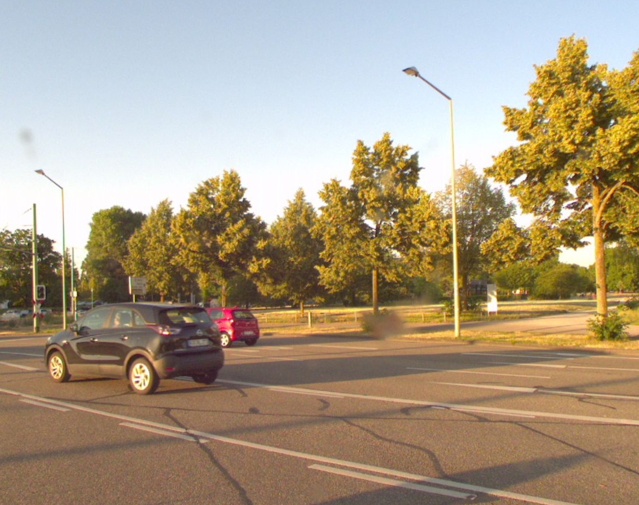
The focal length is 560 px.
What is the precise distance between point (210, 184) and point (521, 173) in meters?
18.6

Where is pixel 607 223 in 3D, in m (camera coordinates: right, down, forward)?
(9.65, -0.90, 20.84)

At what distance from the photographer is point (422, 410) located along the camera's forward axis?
7.99 metres

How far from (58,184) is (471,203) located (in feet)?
84.7

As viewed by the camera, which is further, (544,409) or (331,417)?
(544,409)

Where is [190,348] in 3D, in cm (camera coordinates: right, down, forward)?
(-219, 158, 901)

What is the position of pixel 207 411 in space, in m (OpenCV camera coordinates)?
(-1.61, 2.20, 7.61)

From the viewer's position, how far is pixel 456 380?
36.9 ft

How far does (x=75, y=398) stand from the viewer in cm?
865

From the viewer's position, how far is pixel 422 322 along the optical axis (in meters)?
32.9

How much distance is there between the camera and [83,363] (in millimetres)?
10144

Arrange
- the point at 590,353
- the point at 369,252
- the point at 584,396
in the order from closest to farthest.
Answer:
1. the point at 584,396
2. the point at 590,353
3. the point at 369,252

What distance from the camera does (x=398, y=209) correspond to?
26.6 meters

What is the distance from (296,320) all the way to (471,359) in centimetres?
2373

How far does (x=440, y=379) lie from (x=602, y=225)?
1246 centimetres

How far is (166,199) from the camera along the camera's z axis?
45.3 m

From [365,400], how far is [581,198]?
15737mm

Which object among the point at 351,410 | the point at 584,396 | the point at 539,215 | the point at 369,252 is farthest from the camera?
the point at 369,252

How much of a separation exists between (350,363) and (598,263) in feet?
36.0

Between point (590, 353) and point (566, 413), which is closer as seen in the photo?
point (566, 413)

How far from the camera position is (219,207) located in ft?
109

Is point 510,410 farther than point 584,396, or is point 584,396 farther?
point 584,396

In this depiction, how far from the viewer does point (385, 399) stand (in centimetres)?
899
